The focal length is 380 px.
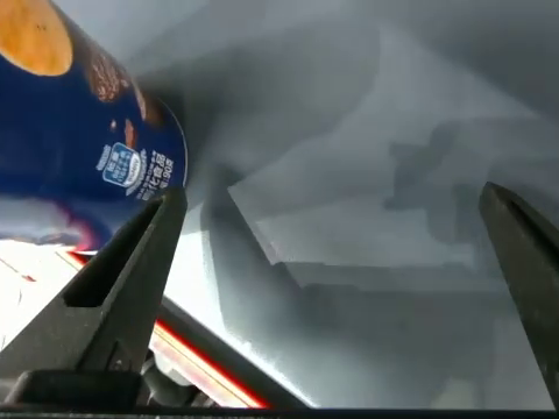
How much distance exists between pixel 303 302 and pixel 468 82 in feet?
0.353

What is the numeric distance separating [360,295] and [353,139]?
6.2 centimetres

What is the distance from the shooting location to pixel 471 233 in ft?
0.464

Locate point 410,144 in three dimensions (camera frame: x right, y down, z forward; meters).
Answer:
(0.051, -0.025, 0.145)

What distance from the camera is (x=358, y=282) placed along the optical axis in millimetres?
149

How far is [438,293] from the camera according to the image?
0.473ft

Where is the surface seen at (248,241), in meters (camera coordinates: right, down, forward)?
(-0.012, 0.013, 0.155)

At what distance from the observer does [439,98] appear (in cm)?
14.5

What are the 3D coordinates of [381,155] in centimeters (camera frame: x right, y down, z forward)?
(4.0, -2.1, 14.8)

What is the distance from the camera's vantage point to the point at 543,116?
139 millimetres

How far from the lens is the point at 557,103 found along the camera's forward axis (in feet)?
0.458

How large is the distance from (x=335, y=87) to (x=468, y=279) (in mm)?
91

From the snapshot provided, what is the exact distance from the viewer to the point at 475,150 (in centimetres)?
14.1

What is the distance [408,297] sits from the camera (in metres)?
0.146

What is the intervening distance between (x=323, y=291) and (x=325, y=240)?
2.0cm

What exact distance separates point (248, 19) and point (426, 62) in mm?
74

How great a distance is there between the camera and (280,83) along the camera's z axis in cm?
15.6

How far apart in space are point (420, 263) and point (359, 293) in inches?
1.05
